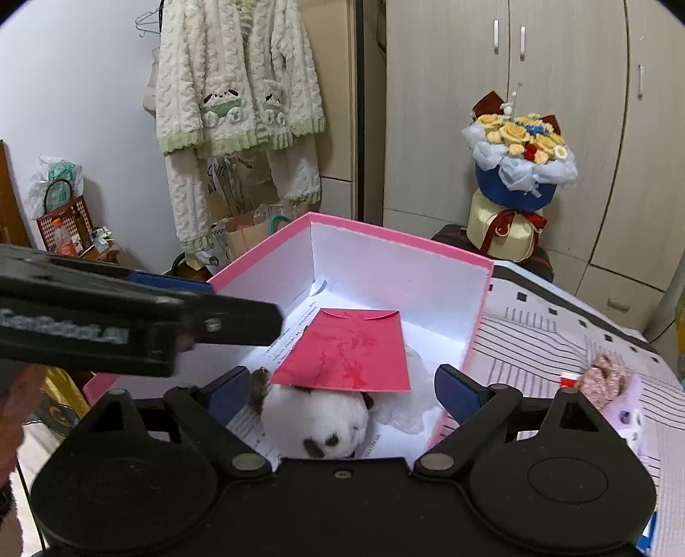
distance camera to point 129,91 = 91 cm
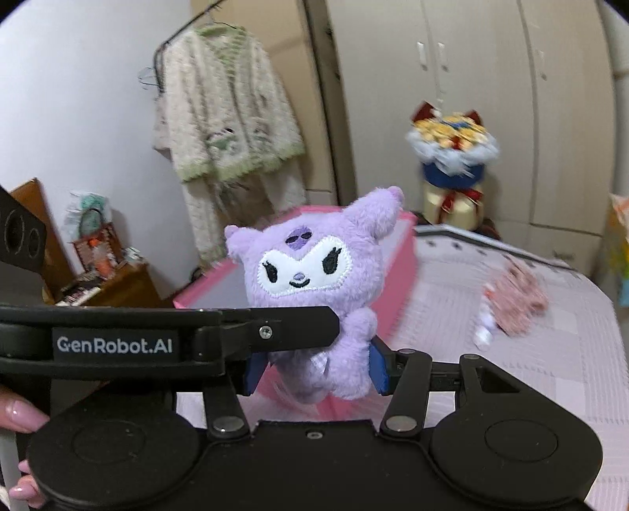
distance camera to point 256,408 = 31 cm
